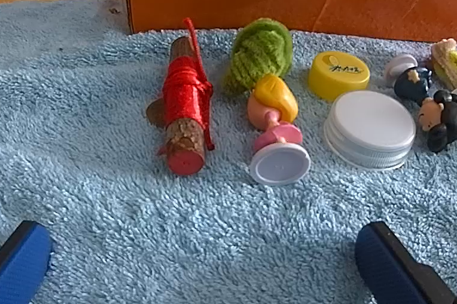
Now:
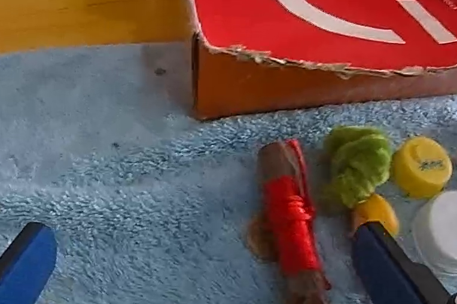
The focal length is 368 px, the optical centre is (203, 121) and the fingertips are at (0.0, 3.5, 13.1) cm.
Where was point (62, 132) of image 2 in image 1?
[25, 45]
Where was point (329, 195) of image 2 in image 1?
[229, 79]
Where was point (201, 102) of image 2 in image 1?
[134, 19]
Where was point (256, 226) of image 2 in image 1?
[157, 102]
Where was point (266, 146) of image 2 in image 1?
[176, 41]
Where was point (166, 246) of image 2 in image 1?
[75, 111]
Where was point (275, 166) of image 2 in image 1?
[178, 52]
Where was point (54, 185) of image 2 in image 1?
[4, 69]
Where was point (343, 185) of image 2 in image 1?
[235, 62]
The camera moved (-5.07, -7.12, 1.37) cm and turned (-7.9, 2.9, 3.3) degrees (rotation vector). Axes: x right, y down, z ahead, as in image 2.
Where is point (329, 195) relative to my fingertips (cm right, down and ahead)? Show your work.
Same point in image 1: (229, 79)
Lens distortion: small
With the camera's turn undone = (229, 79) rotated by (7.9, -2.9, -3.3) degrees = (207, 26)
Shift in y = 26 - 195 = -169 px
Pixels from centre = 26 - 121 = -95 px
Depth = (focal length × move down - pixels from centre × move ahead) / shift = (368 × (-7.12) - (-95) × 1.37) / (-169) = (-2620.16 - (-130.15)) / (-169) = -2490.01 / (-169) = 14.7 cm
Right of the camera ≈ 5.4 cm
Down from the camera ≈ 3.1 cm
Offset = (right, down, depth) - fingertips = (5.4, 3.1, 14.7) - (0.0, 3.5, 13.1) = (5.4, -0.4, 1.6) cm
Between the fingers? no
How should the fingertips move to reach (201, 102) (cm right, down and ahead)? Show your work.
Same point in image 1: (134, 19)
Lens distortion: small
With the camera's turn undone = (134, 19) rotated by (7.9, -2.9, -3.3) degrees = (103, -35)
Shift in y = -35 - 102 = -137 px
Pixels from centre = -35 - 121 = -156 px
Depth = (focal length × move down - pixels from centre × move ahead) / shift = (368 × (-7.12) - (-156) × 1.37) / (-137) = (-2620.16 - (-213.72)) / (-137) = -2406.44 / (-137) = 17.6 cm
Right of the camera = (x - centre x) × depth / focal length = (201 - 203) × 17.6 / 368 = -0.1 cm
Down from the camera = (y - centre y) × depth / focal length = (102 - 121) × 17.6 / 368 = -0.9 cm
Offset = (right, down, depth) - fingertips = (-0.1, -0.9, 17.6) - (0.0, 3.5, 13.1) = (-0.1, -4.4, 4.5) cm
Between the fingers? no
